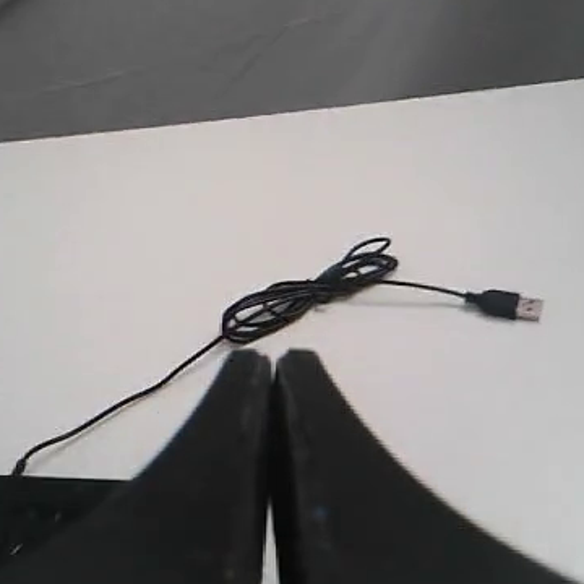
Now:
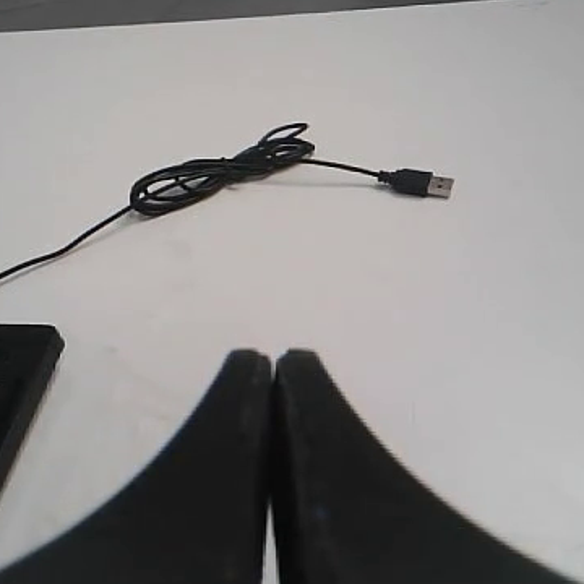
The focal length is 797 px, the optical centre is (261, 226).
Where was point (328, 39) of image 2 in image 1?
[404, 134]
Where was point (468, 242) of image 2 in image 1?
[564, 374]
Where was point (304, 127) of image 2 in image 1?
[386, 241]
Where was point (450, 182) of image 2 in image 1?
[540, 304]
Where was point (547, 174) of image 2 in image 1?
out of view
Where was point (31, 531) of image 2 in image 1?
out of view
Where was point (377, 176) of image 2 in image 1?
[463, 296]
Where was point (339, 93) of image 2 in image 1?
[419, 197]
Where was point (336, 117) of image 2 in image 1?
[418, 225]
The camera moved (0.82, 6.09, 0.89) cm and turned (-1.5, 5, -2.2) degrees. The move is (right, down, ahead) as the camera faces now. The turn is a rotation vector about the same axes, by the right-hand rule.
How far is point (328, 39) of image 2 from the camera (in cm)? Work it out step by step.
Match in image 1: (404, 134)
Lens distortion: small
Without the rotation = (404, 134) rotated by (1.5, -5, 2.2) degrees = (337, 118)
Shift in y = 118 - 39 = 79 px
Pixels from centre = 118 - 226 = -108 px
Depth = (focal length * move down - pixels from centre * move ahead) / shift = (797 * 6.09 - (-108) * 0.89) / 79 = (4853.73 - (-96.12)) / 79 = 4949.85 / 79 = 62.7 cm
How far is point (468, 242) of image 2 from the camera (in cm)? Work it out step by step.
Match in image 1: (564, 374)
Lens distortion: small
Without the rotation = (564, 374) rotated by (1.5, -5, 2.2) degrees = (480, 358)
Shift in y = 358 - 242 = 116 px
Pixels from centre = 358 - 226 = 132 px
Depth = (focal length * move down - pixels from centre * move ahead) / shift = (797 * 6.09 - 132 * 0.89) / 116 = (4853.73 - 117.48) / 116 = 4736.25 / 116 = 40.8 cm
